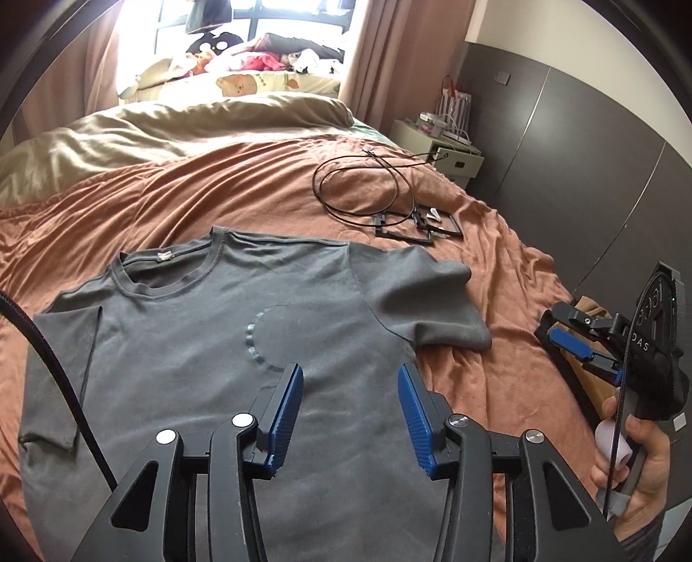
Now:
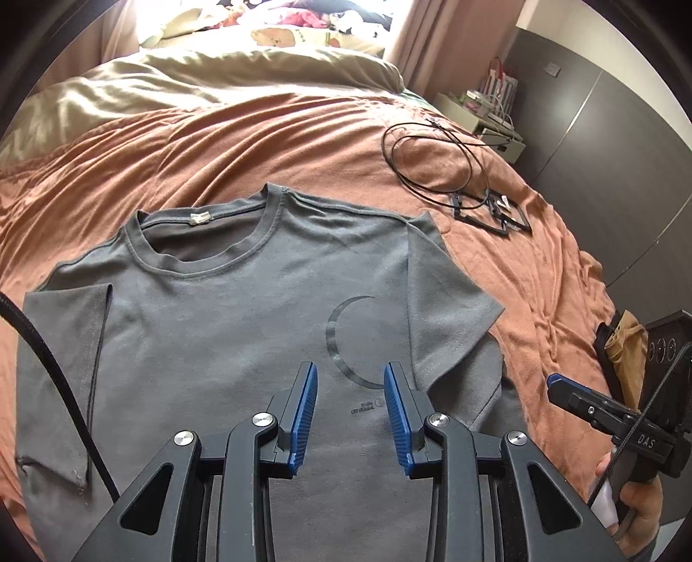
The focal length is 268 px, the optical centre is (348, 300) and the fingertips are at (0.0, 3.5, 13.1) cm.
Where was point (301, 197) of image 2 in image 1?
[238, 235]
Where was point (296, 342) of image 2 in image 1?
[225, 339]
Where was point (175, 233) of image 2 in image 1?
[147, 268]
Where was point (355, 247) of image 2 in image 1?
[277, 269]
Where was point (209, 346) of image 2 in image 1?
[167, 344]
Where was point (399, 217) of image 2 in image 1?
[320, 241]
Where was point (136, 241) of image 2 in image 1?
[119, 274]
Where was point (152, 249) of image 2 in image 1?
[130, 280]
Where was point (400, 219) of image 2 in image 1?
[321, 242]
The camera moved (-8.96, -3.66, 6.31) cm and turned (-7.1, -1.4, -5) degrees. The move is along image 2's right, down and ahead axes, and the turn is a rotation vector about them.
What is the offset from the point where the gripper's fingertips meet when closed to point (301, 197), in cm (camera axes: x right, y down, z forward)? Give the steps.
In image 1: (238, 235)
Lens distortion: too large to triangulate
Depth ~ 29.8 cm
Right of the camera ~ -5.6 cm
Down from the camera ~ -12.2 cm
From the fingertips = (right, down, depth) - fingertips = (-5.6, -12.2, 29.8) - (0.0, 3.5, 13.1) = (-5.6, -15.7, 16.7) cm
Would closing now pinch that exact spot? no
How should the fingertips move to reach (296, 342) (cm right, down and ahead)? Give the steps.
In image 1: (225, 339)
Lens distortion: too large to triangulate
Depth ~ 21.4 cm
Right of the camera ~ -4.2 cm
Down from the camera ~ 3.5 cm
From the fingertips = (right, down, depth) - fingertips = (-4.2, 3.5, 21.4) - (0.0, 3.5, 13.1) = (-4.2, 0.0, 8.3) cm
Would closing now pinch that exact spot? no
